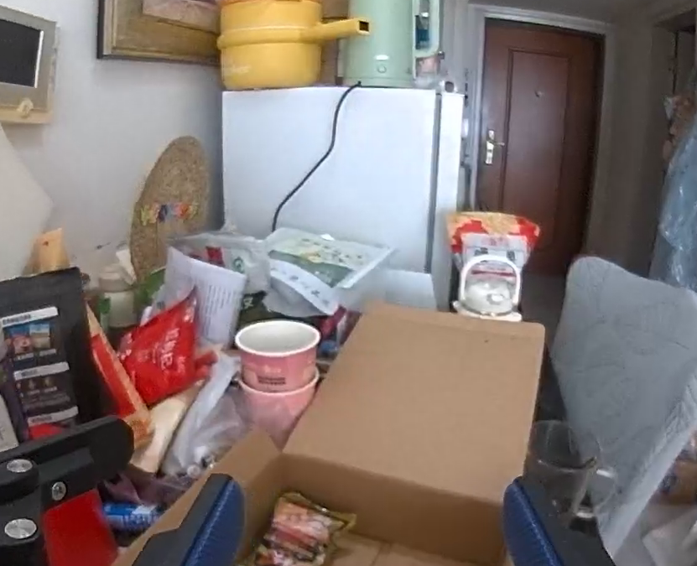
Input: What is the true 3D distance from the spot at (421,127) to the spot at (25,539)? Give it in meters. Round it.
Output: 1.01 meters.
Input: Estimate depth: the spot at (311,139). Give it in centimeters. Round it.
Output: 103 centimeters.
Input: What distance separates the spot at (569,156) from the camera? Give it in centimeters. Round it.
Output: 354 centimeters.
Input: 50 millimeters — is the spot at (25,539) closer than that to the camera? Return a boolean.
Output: False
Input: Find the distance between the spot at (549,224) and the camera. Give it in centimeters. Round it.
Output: 371 centimeters.
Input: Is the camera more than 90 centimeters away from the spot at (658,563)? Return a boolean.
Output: True
